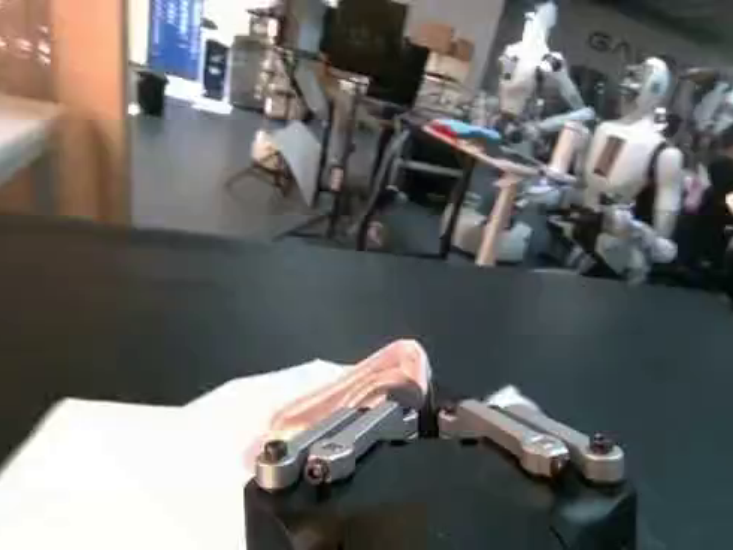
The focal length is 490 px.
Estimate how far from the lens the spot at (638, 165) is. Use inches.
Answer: ~76.5 inches
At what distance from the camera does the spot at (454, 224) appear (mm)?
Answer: ~2699 millimetres
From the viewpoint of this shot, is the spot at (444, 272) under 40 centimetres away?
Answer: no
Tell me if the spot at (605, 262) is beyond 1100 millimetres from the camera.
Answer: yes
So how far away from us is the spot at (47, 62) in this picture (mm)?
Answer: ~1158 millimetres
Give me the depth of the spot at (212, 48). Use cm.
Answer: ~612.1 centimetres
